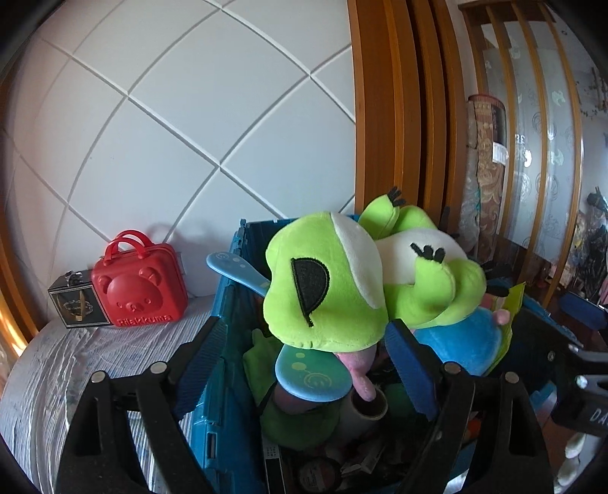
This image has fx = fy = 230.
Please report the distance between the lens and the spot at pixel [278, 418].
From the lens, the spot at pixel [278, 418] is about 19.3 centimeters away.
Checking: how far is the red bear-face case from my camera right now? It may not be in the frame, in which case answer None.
The red bear-face case sits 54.4 centimeters from the camera.
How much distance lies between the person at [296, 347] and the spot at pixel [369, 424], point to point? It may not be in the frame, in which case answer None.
None
